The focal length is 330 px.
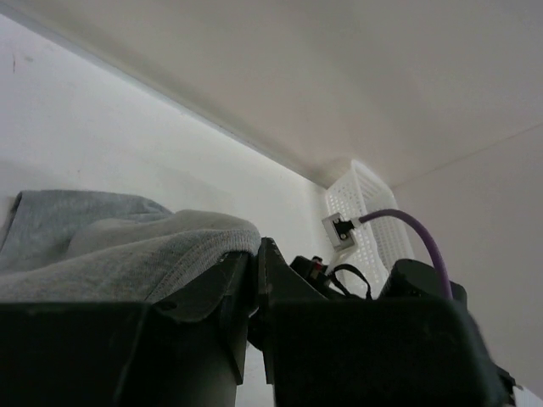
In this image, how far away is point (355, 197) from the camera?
29.30 inches

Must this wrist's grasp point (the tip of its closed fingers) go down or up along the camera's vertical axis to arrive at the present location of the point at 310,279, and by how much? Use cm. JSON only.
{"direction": "down", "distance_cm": 5.3}

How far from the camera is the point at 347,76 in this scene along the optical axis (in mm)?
561

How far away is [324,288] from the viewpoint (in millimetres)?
330

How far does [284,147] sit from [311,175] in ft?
0.405

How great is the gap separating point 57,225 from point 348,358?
0.353m

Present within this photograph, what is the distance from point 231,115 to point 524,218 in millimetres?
670

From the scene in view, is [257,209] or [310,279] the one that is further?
[257,209]

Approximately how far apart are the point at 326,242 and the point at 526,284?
426 millimetres

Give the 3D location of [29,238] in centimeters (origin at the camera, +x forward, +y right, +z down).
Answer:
(29.1, -21.0, 2.7)

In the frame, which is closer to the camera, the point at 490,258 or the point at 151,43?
the point at 151,43

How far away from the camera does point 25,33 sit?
1.278 feet

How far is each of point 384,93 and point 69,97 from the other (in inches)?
20.00

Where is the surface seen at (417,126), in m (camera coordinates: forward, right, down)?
(0.704, 0.327, -0.175)

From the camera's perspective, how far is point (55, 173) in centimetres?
35.4

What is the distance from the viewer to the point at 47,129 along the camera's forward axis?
0.366 meters

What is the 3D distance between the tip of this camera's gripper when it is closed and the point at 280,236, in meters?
0.475

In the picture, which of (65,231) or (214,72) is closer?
(65,231)

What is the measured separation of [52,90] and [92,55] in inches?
3.90

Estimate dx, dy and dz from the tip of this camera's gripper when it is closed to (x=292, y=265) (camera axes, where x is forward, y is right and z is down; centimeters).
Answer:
(17.4, 3.1, 4.0)

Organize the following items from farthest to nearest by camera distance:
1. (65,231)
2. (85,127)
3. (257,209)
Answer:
(257,209), (85,127), (65,231)

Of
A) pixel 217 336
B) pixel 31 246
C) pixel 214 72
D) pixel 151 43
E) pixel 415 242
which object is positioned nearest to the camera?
pixel 217 336

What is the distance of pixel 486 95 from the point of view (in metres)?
0.633

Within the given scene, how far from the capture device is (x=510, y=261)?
0.718 metres

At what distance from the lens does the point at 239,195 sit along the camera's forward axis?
577 millimetres

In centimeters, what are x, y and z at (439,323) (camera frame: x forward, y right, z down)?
(3.2, 1.7, 1.1)

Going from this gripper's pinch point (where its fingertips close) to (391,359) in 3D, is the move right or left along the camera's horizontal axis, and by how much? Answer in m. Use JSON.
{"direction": "right", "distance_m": 0.016}
